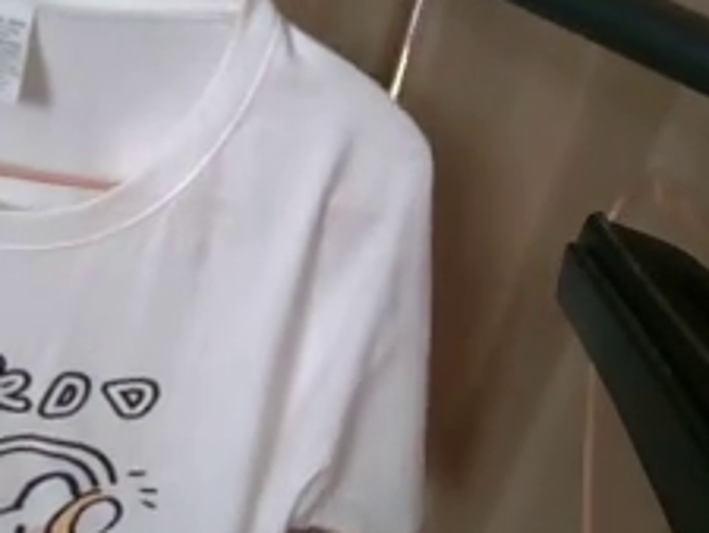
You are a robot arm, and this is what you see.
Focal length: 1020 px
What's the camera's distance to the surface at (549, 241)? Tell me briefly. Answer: The depth of the surface at (549, 241) is 29.1 inches.
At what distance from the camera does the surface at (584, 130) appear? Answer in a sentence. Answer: The surface at (584, 130) has a depth from the camera of 27.0 inches.
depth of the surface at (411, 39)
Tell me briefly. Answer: The depth of the surface at (411, 39) is 28.7 inches.
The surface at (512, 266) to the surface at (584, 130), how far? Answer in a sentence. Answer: The direct distance between the surface at (512, 266) and the surface at (584, 130) works out to 4.8 inches.
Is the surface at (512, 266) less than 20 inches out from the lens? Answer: no
